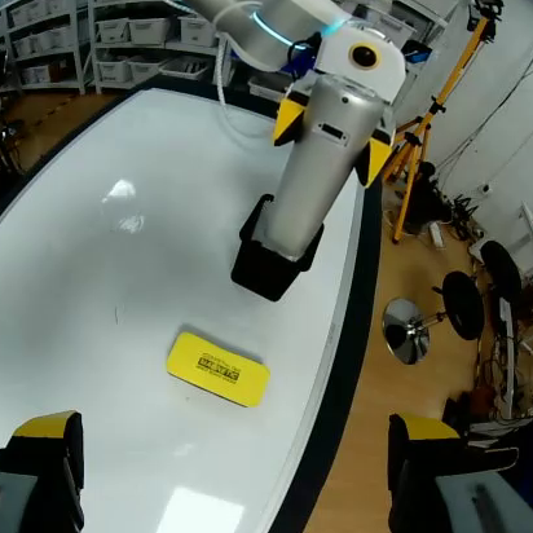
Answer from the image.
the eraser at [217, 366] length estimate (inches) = 4.3
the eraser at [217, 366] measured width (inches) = 2.0
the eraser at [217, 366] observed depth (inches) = 11.2
